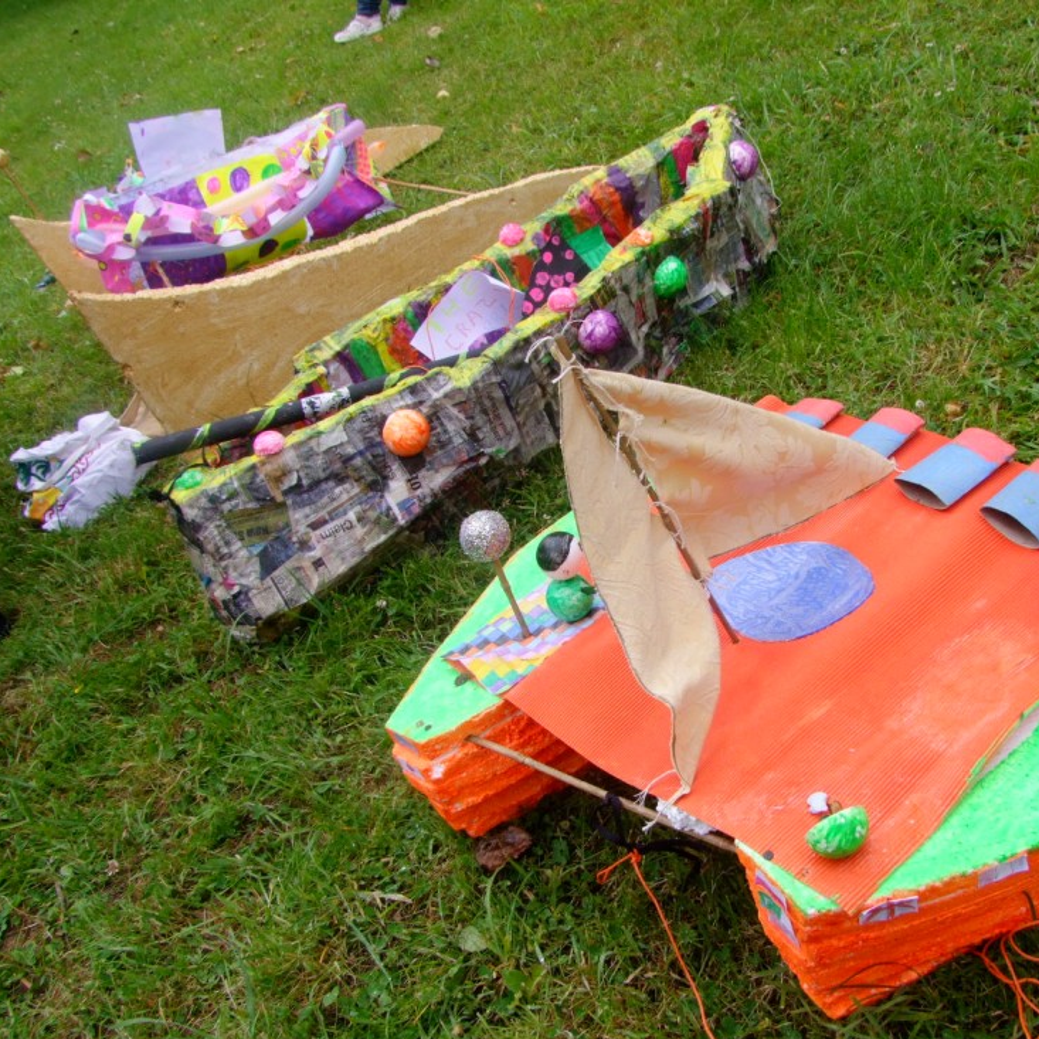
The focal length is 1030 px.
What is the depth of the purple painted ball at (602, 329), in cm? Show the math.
Edge pixels: (599, 309), (599, 355)
Physical size ≈ 13.8 cm
Size in pixels = 355 - 309 = 46 px
Depth = focal length · physical size / size in pixels = 1030 · 13.8 / 46 = 309.0 cm
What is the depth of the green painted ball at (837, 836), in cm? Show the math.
Edge pixels: (806, 832), (869, 832)
Physical size ≈ 9.5 cm
Size in pixels = 869 - 806 = 63 px
Depth = focal length · physical size / size in pixels = 1030 · 9.5 / 63 = 155.3 cm
